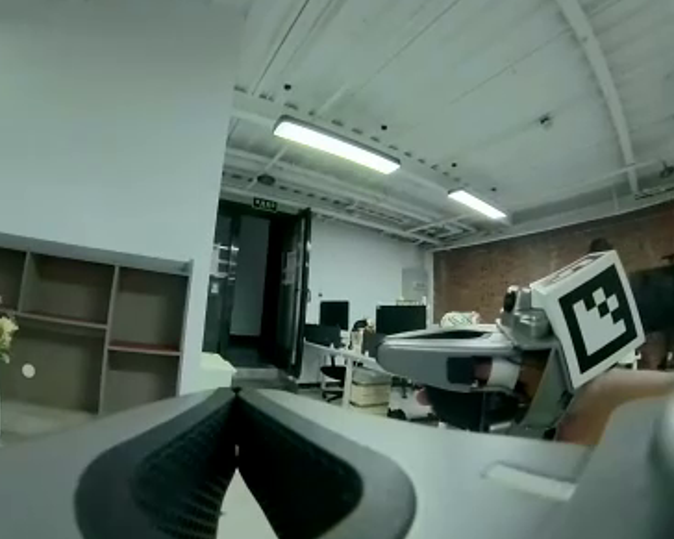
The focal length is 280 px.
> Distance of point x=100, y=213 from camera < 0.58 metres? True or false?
false
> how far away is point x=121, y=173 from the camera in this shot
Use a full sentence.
The camera's distance to point x=121, y=173 comes out to 0.803 metres.
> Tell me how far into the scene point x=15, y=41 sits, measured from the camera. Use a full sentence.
Relative to the camera, point x=15, y=41 sits at a depth of 0.460 metres.
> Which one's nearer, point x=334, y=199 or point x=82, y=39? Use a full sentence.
The nearer to the camera, of point x=334, y=199 and point x=82, y=39, is point x=82, y=39.
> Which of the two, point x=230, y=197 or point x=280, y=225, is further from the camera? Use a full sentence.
As for point x=230, y=197 and point x=280, y=225, the farther away is point x=280, y=225.
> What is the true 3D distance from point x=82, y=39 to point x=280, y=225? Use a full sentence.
The distance separating point x=82, y=39 and point x=280, y=225 is roughly 3.485 metres.
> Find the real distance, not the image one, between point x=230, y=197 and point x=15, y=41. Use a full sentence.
The actual distance between point x=230, y=197 and point x=15, y=41 is close to 2.995 metres.
